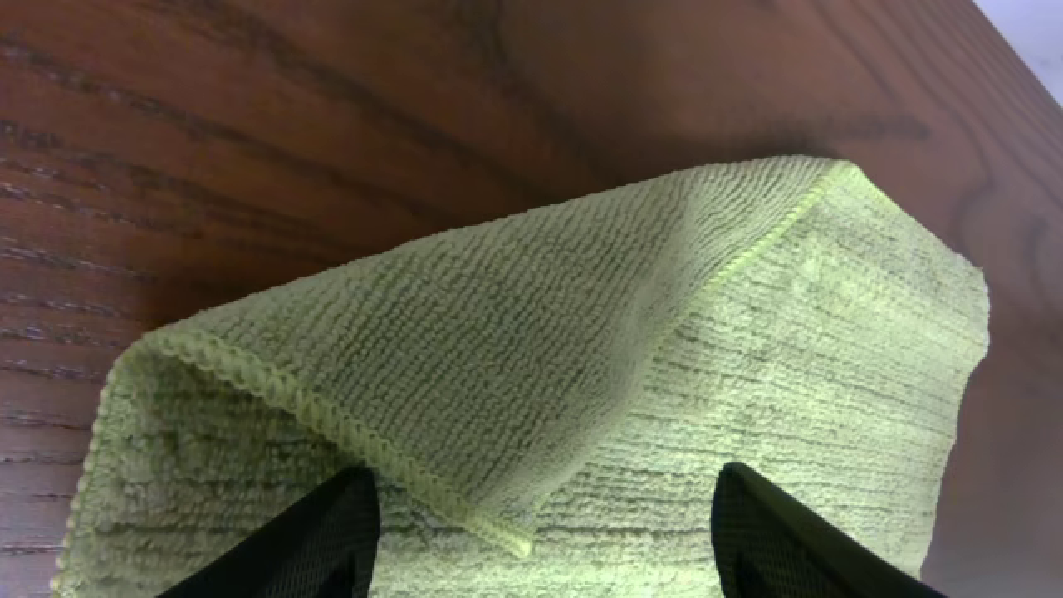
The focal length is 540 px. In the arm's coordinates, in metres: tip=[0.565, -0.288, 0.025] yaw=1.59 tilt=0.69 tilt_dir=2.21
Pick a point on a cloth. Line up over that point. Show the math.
Cloth: at (688, 323)
Going straight down, the gripper lands at: (496, 469)
Error right in the image ≈ 0.063 m
Error up in the image ≈ 0.024 m
Image right, in the arm's axes = (cos(yaw), sin(yaw)) = (cos(1.59), sin(1.59)) = (-0.019, 1.000)
Image up, in the arm's axes = (-sin(yaw), cos(yaw)) = (-1.000, -0.019)
Move = error right × image right + error up × image up = 0.063 × (-0.019, 1.000) + 0.024 × (-1.000, -0.019) = (-0.025, 0.063) m
New position = tip + move = (0.565, -0.288) + (-0.025, 0.063) = (0.540, -0.225) m
Length of the move = √((-0.025)² + 0.063²) = 0.068 m
Lined up before the move (within 0.02 m)? 0.068 ≥ 0.02, so no
